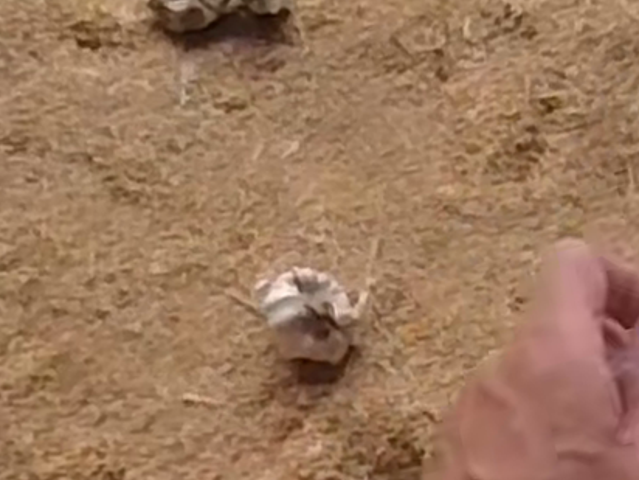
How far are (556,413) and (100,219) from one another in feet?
1.95

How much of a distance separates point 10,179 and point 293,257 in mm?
223

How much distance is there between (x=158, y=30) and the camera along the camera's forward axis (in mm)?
948

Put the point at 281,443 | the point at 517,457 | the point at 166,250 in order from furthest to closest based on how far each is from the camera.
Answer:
the point at 166,250 > the point at 281,443 > the point at 517,457

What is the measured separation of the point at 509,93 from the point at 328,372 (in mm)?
286

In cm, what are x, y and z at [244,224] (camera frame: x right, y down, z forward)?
(-5.5, -1.2, 85.6)

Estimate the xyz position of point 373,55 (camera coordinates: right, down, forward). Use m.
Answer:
(0.044, -0.151, 0.938)

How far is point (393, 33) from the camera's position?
3.112ft

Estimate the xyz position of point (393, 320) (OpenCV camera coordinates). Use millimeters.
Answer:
(51, 56, 802)

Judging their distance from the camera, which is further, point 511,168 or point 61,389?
point 511,168

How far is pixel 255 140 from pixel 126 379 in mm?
216

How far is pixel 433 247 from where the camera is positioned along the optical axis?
82.8 centimetres

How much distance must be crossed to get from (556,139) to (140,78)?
1.089 feet

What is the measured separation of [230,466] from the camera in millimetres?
752

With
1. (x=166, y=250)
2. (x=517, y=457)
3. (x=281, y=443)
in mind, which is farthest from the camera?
(x=166, y=250)

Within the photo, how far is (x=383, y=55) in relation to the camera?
0.94 m

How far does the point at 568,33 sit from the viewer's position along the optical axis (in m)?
0.95

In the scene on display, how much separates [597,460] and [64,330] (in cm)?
56.7

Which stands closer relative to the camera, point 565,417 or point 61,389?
point 565,417

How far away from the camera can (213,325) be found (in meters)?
0.82

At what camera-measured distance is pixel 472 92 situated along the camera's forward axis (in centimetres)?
91.4

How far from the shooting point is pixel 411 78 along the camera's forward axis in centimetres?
92.6

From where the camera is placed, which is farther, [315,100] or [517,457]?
[315,100]
